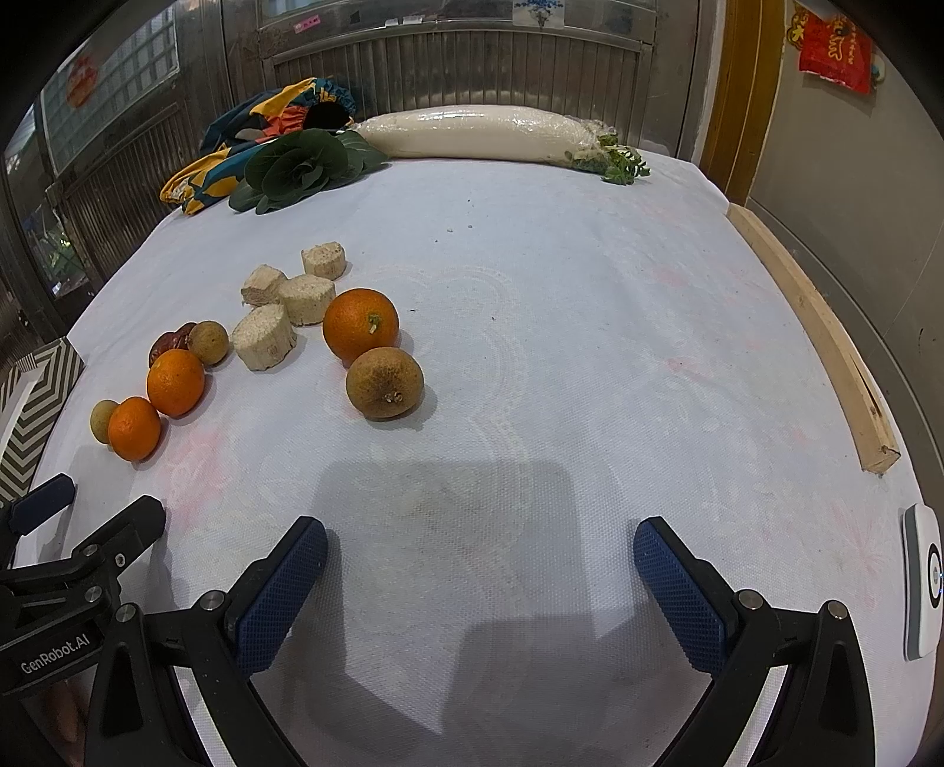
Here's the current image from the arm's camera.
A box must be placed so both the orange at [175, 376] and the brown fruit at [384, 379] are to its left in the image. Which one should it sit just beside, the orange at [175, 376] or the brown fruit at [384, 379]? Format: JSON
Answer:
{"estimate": "the brown fruit"}
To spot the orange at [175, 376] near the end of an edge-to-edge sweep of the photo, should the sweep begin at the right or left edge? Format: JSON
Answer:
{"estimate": "right"}
